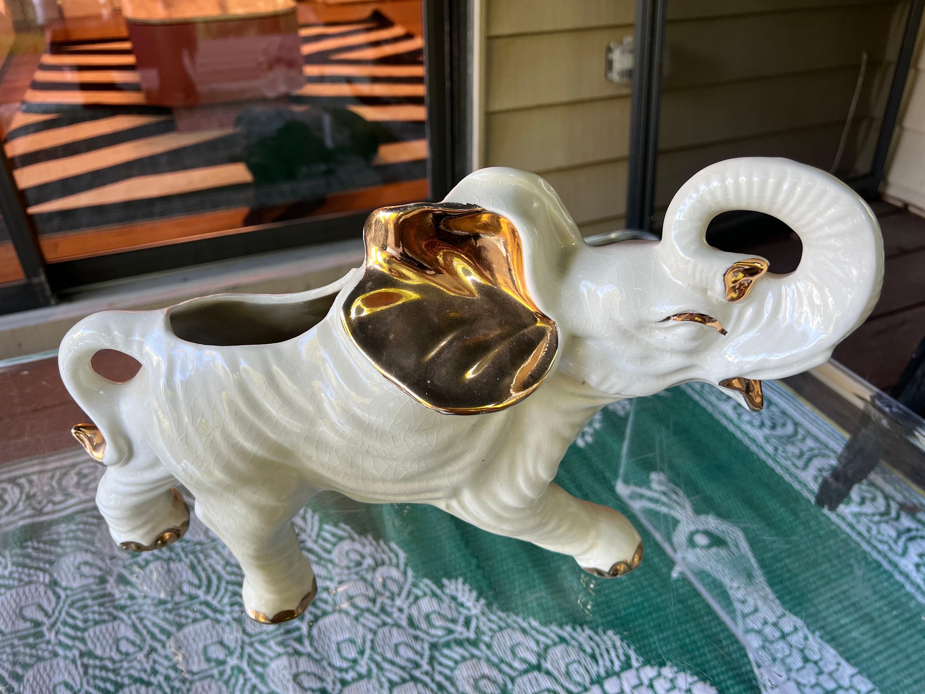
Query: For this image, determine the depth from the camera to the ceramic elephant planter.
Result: 39.4 cm
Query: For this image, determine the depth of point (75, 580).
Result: 57.4 cm
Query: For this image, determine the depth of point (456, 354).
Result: 39.5 cm
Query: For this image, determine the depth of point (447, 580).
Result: 56.5 cm
